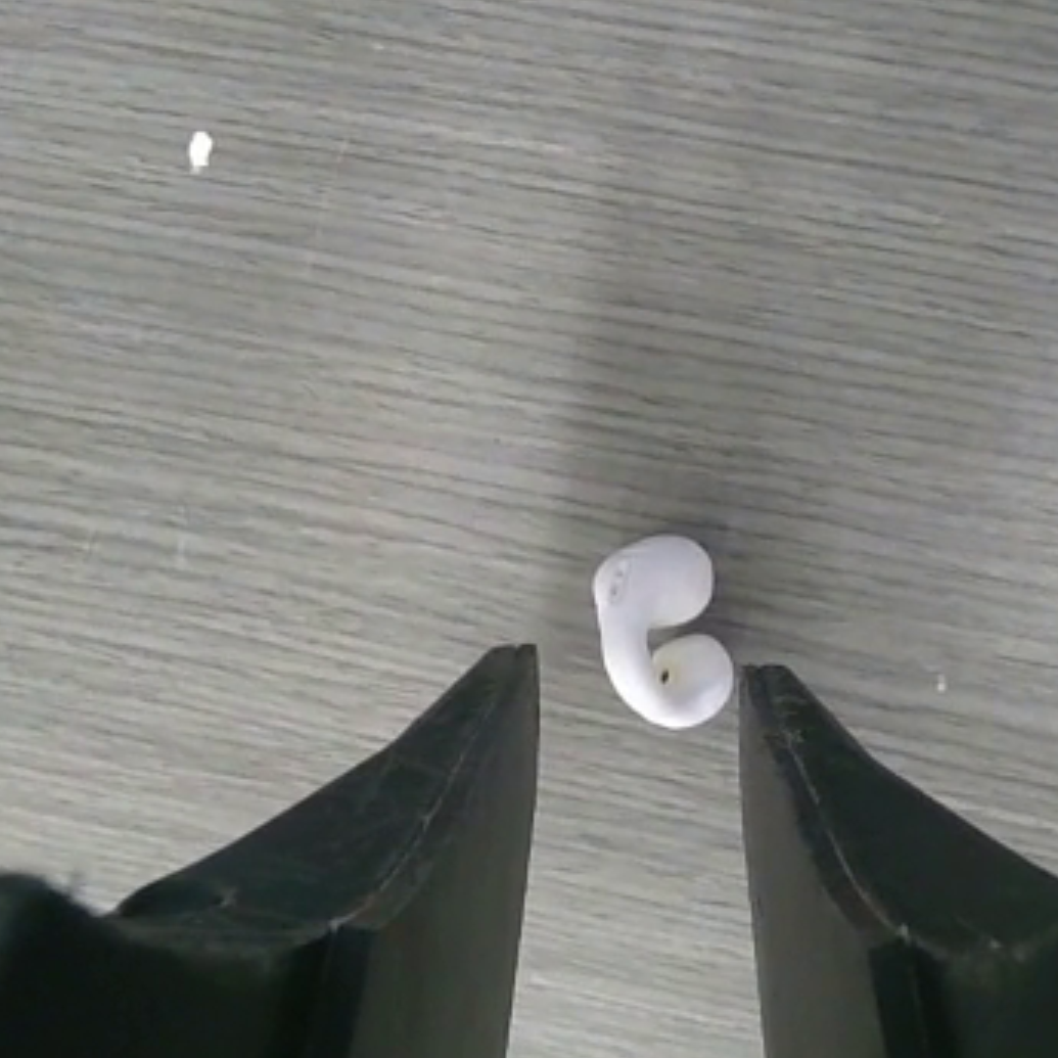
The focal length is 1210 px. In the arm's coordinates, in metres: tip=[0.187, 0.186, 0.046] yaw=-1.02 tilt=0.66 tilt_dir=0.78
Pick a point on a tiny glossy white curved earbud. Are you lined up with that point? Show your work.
Tiny glossy white curved earbud: at (654, 587)
Where the gripper would land if lowered vertically: (655, 655)
Offset right in the image ≈ -0.001 m
Offset up in the image ≈ 0.010 m
Image right, in the arm's axes = (cos(yaw), sin(yaw)) = (cos(-1.02), sin(-1.02)) = (0.523, -0.852)
Image up, in the arm's axes = (-sin(yaw), cos(yaw)) = (0.852, 0.523)
Move = offset right × image right + offset up × image up = -0.001 × (0.523, -0.852) + 0.010 × (0.852, 0.523) = (0.008, 0.006) m
Goal = tip + move = (0.187, 0.186) + (0.008, 0.006) = (0.195, 0.192) m
Length of the move = √(0.008² + 0.006²) = 0.010 m
Lined up (within 0.02 m)? 0.010 < 0.02, so yes
